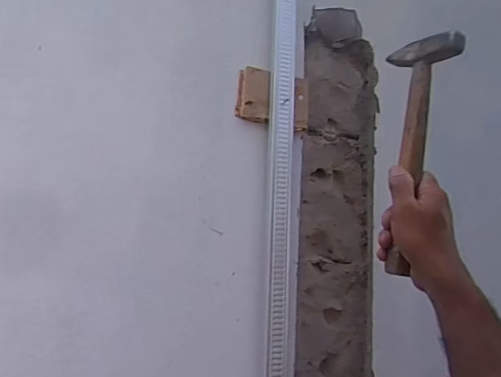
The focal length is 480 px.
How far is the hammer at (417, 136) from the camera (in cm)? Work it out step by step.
Edge pixels: (446, 32), (387, 274)
Physical span across the view ≈ 28.2 cm
Span in the image = √((446 − 387)² + (274 − 32)²) = 249 px
Depth = focal length × physical span ÷ span in the image = 480 × 28.2 ÷ 249 = 54.4 cm
